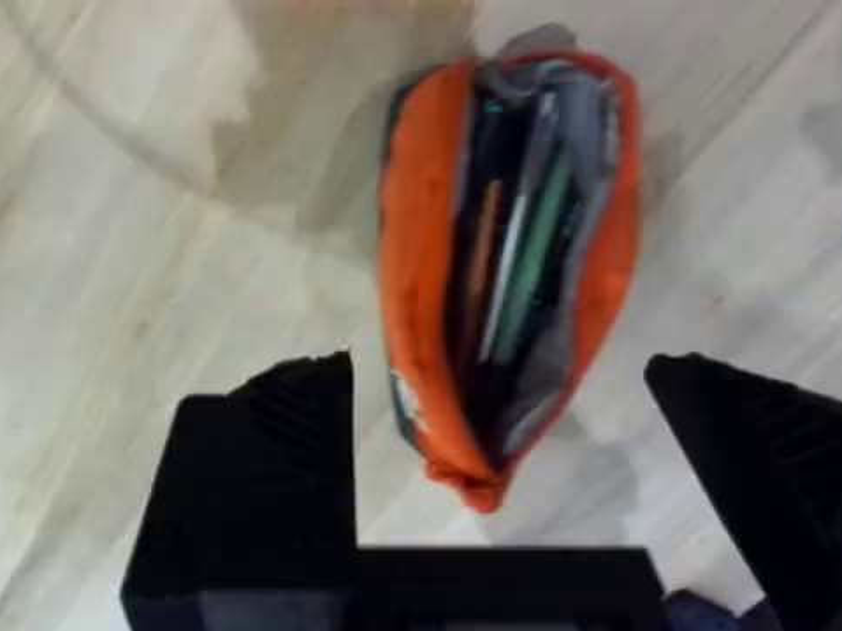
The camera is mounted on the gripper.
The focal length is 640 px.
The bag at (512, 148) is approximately 11cm in width.
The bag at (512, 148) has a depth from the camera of 28cm.
